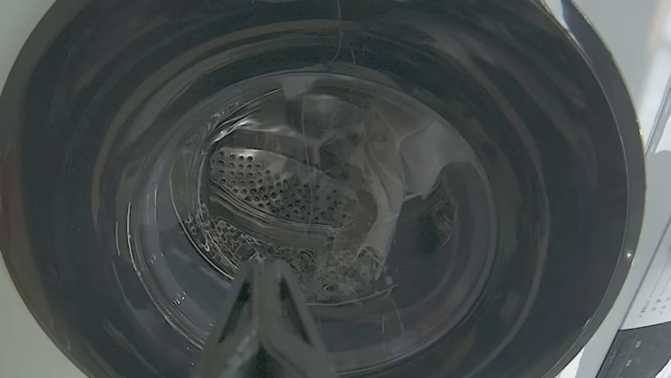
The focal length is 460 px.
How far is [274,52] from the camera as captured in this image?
0.309 meters

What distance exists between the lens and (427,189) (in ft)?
1.255

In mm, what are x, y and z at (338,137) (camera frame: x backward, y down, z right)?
(-372, -39, 1)

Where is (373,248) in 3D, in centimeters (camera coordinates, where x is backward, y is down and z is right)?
(-42.8, 5.5, 3.4)

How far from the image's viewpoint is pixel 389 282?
43.7 centimetres

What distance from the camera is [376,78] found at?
0.326m

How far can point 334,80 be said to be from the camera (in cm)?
32.9

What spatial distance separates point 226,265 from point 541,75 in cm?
29.3

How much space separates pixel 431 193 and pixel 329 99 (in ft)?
0.364

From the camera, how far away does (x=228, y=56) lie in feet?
0.994

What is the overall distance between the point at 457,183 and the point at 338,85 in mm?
116

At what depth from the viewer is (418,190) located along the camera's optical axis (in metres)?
0.387

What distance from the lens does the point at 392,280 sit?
1.425ft

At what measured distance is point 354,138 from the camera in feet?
1.217

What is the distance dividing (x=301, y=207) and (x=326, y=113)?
9.6 cm

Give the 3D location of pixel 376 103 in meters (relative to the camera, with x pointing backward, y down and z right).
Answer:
(-0.344, -0.058, 0.027)
